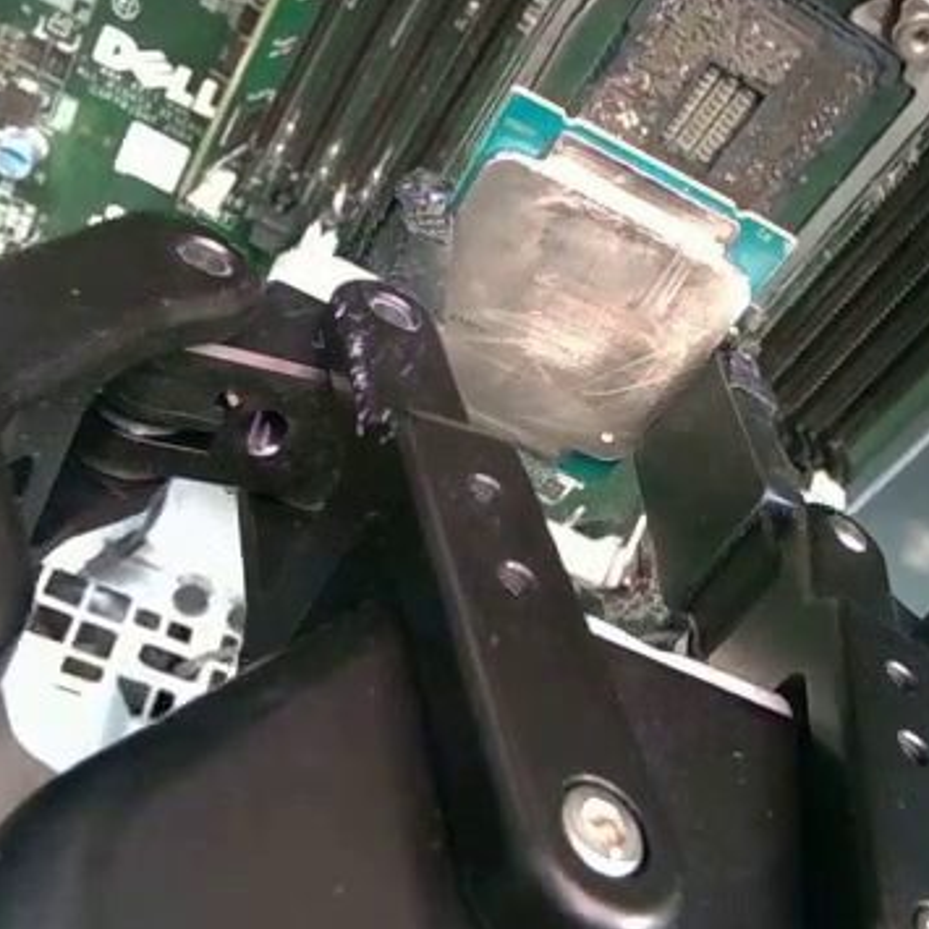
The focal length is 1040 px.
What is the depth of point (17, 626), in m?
0.062
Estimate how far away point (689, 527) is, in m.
0.136
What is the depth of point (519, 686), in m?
0.069
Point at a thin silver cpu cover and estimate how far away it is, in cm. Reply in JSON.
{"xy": [595, 286], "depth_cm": 14.3}
